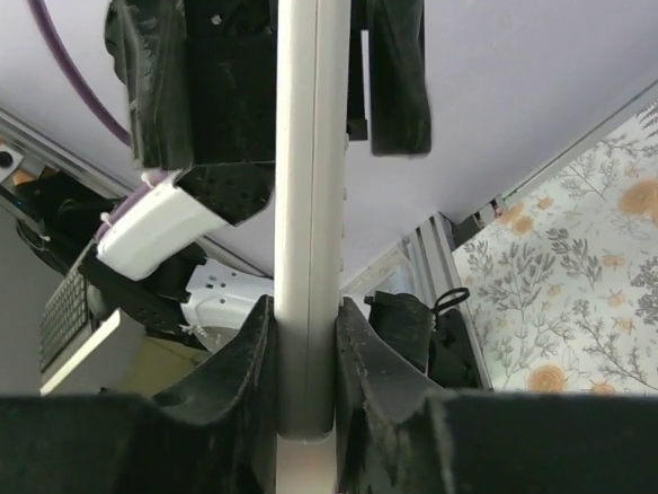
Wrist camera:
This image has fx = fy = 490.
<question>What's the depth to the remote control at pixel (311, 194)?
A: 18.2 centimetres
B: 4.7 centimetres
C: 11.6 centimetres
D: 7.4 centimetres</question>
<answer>C</answer>
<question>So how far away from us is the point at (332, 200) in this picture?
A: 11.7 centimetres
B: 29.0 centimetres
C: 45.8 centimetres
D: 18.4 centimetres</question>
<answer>A</answer>
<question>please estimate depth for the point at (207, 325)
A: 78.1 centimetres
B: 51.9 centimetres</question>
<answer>B</answer>
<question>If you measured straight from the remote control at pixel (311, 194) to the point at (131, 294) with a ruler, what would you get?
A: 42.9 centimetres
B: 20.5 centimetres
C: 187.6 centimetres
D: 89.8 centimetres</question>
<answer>A</answer>
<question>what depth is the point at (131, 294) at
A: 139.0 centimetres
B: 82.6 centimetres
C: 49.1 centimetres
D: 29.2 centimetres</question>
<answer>C</answer>
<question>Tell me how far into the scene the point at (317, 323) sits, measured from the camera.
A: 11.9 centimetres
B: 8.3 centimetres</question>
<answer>A</answer>
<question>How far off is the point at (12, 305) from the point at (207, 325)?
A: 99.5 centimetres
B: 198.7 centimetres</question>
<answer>B</answer>
